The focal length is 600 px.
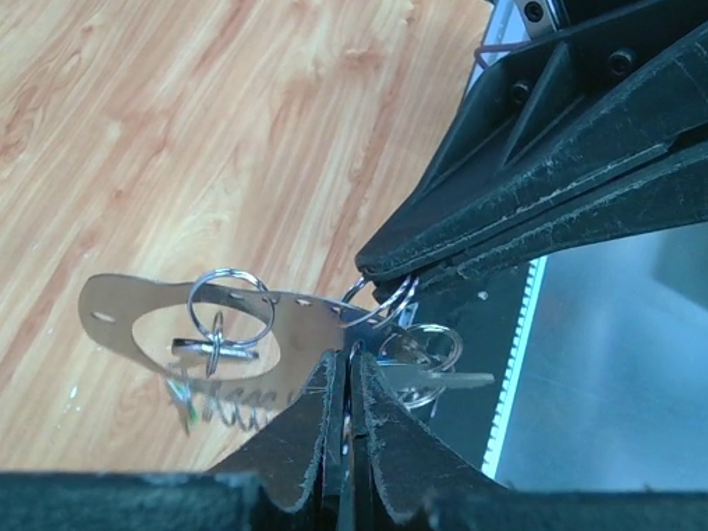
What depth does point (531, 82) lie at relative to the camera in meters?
0.168

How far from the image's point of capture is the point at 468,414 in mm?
518

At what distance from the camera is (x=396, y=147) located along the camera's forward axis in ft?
2.017

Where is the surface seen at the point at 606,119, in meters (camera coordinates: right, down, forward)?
(0.052, -0.030, 0.124)

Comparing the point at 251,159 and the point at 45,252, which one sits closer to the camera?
the point at 45,252

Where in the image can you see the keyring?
[194,307]

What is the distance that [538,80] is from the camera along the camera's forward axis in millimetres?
153

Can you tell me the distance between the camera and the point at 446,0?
27.91 inches

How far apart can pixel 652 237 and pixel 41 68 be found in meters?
0.629

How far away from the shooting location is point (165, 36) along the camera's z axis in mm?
607

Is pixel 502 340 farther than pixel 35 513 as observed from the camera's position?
Yes

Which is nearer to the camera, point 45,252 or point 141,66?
point 45,252

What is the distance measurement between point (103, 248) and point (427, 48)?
40.5cm

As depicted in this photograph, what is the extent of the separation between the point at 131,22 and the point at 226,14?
9.5 centimetres

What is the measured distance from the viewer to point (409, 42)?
673 millimetres

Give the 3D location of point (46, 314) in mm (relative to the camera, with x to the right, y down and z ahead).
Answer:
(-247, 39, 479)

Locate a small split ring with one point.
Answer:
(381, 294)

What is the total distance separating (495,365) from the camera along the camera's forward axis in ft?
1.775

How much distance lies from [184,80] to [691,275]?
55.4cm
